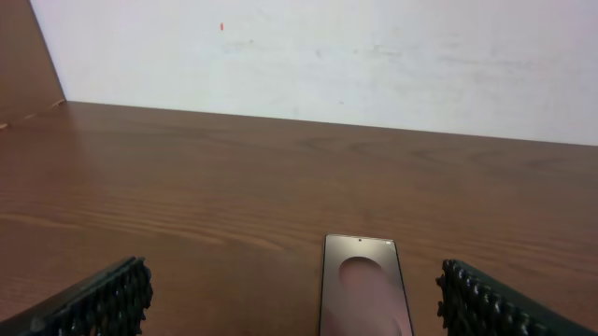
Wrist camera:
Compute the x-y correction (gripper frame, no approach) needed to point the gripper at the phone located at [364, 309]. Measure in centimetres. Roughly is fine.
Right by 6 cm and down by 16 cm
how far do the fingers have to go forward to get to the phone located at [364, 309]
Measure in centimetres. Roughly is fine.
11 cm
